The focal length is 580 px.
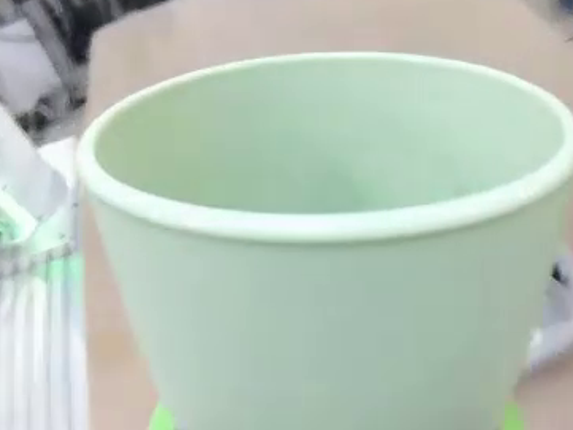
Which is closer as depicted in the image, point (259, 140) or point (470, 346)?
point (470, 346)

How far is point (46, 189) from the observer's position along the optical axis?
0.817 meters

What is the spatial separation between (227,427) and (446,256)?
0.146ft

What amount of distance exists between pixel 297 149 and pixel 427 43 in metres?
0.589

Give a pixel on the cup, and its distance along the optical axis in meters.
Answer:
(326, 300), 0.063 meters

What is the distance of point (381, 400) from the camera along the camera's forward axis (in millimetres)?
73

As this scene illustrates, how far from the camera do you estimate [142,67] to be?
2.540 feet

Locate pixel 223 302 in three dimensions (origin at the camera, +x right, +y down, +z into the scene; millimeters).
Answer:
(-8, 10, 67)

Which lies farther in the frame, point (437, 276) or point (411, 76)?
point (411, 76)

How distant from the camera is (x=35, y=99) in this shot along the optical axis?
2.363 metres

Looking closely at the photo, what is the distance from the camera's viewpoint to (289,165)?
5.19 inches

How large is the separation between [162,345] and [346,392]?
0.027 metres

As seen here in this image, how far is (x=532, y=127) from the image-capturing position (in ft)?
0.315

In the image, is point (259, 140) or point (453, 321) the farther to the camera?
point (259, 140)

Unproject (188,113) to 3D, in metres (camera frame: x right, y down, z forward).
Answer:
(-0.020, -0.020, 0.113)

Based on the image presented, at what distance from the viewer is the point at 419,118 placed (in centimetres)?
12.2

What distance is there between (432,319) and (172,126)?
6.7 centimetres

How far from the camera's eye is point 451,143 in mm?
118
